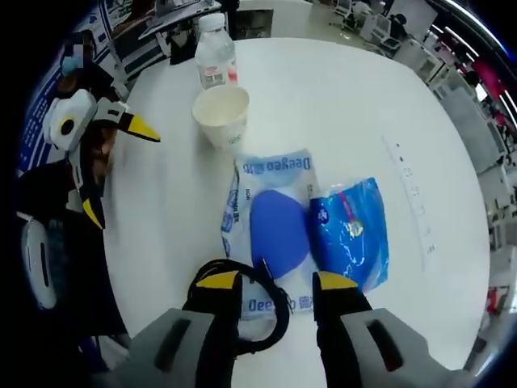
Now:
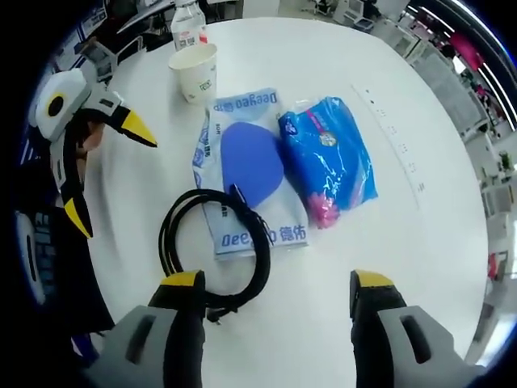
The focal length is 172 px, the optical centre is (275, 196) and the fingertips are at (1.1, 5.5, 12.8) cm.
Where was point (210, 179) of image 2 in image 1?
[239, 246]
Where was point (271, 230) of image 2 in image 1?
[291, 300]
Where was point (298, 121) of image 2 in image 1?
[330, 204]
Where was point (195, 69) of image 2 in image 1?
[223, 127]
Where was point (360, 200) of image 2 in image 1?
[373, 287]
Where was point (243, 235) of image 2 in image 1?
[268, 303]
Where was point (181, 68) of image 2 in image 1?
[208, 125]
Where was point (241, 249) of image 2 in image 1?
[264, 313]
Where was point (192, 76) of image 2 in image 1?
[220, 132]
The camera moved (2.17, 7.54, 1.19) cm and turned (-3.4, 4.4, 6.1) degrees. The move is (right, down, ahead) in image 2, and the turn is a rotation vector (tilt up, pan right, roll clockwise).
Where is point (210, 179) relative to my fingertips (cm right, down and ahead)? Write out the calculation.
Match in image 1: (239, 246)
Lens distortion: too large to triangulate
Depth ≈ 19.0 cm
Right of the camera ≈ -7.5 cm
Down from the camera ≈ -2.0 cm
From the fingertips = (right, down, depth) - fingertips = (-7.5, -2.0, 19.0) - (1.1, 5.5, 12.8) = (-8.6, -7.5, 6.2) cm
Between the fingers? no
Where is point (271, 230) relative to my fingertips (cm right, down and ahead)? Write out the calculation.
Match in image 1: (291, 300)
Lens distortion: too large to triangulate
Depth ≈ 17.2 cm
Right of the camera = (x - centre x) * depth / focal length = (271 - 275) * 17.2 / 172 = -0.4 cm
Down from the camera = (y - centre y) * depth / focal length = (230 - 196) * 17.2 / 172 = 3.4 cm
From the fingertips = (right, down, depth) - fingertips = (-0.4, 3.4, 17.2) - (1.1, 5.5, 12.8) = (-1.5, -2.1, 4.4) cm
Between the fingers? no
